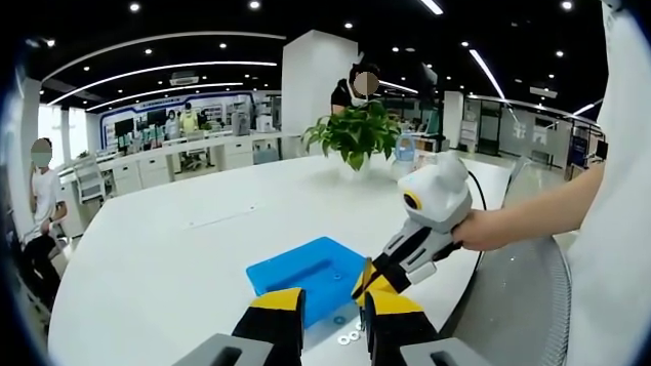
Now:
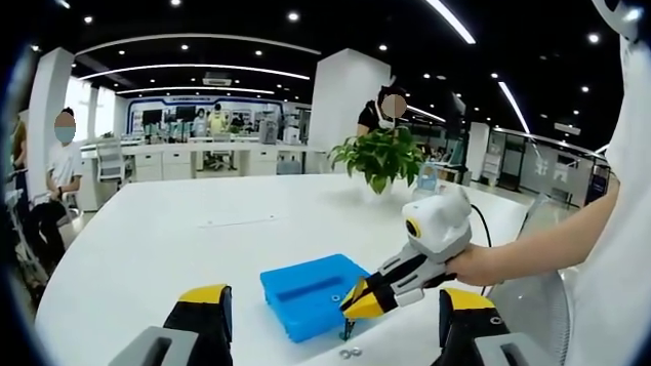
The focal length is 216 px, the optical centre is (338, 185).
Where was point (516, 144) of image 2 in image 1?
[492, 109]
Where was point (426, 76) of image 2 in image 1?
[395, 49]
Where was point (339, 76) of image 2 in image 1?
[307, 58]
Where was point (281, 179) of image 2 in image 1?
[259, 169]
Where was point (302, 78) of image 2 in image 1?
[270, 65]
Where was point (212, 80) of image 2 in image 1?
[179, 80]
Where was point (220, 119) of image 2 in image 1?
[192, 118]
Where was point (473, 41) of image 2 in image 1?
[440, 11]
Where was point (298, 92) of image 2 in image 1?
[267, 80]
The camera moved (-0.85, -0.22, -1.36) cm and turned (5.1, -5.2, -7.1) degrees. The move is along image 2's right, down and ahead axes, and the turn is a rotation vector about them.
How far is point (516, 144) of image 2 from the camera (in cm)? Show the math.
Same point in image 1: (492, 109)
Lens distortion: too large to triangulate
Depth: about 427.5 cm
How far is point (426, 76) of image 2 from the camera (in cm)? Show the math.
Same point in image 1: (395, 49)
Lens distortion: too large to triangulate
Depth: about 364.2 cm
